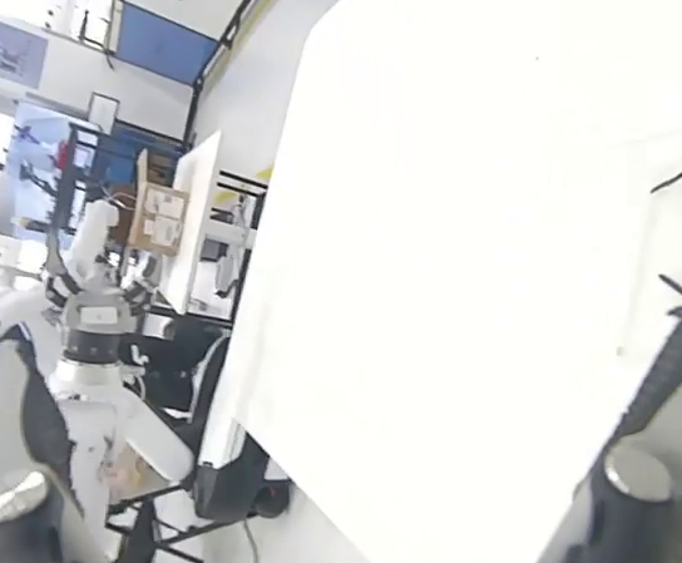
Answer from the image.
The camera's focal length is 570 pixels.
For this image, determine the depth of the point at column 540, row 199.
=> Approximately 13.5 inches.
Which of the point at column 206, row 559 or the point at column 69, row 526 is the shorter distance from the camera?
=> The point at column 69, row 526.
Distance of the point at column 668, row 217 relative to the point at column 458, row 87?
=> Approximately 9.9 inches.
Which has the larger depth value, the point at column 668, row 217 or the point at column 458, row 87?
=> The point at column 458, row 87.
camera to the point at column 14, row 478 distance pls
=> Approximately 3.4 inches.
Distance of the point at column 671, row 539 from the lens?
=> Approximately 2.8 inches.
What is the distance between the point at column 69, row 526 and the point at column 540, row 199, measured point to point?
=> Approximately 12.6 inches.
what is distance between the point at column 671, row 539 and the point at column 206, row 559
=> Approximately 120.1 inches.
